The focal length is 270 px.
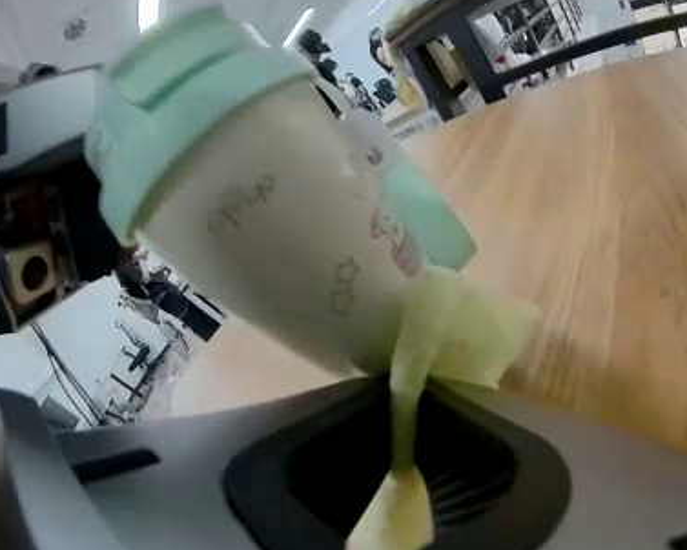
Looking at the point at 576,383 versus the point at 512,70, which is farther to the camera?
the point at 512,70

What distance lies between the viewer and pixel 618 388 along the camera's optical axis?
82mm

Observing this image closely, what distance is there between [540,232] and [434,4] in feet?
1.95

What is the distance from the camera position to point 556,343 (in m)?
0.12

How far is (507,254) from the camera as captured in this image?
7.17 inches

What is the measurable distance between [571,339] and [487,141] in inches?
12.76

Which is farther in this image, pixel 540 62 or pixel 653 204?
pixel 540 62

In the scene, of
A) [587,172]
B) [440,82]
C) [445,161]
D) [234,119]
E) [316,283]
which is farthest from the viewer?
[440,82]

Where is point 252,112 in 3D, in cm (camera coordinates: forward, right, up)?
(6.8, -2.7, 4.3)

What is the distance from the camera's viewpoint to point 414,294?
0.10 m

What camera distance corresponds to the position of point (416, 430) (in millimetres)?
98

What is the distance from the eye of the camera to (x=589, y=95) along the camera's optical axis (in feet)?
0.72

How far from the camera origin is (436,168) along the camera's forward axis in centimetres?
37.8

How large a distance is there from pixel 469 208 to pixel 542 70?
1.573 ft

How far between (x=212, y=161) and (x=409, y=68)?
2.522 ft

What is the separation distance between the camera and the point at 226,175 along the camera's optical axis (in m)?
0.07

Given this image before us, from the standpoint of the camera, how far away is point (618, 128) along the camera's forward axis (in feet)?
0.52

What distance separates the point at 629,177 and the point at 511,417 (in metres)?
0.21

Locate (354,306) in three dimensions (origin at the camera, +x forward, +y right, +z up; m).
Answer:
(0.097, 0.004, -0.011)

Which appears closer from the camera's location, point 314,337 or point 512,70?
point 314,337

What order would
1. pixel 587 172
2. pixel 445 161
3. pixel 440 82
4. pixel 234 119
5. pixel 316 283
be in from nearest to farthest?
pixel 234 119 → pixel 316 283 → pixel 587 172 → pixel 445 161 → pixel 440 82

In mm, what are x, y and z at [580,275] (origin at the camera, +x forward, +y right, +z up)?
(127, 141, -4)

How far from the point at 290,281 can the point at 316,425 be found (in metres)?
0.04
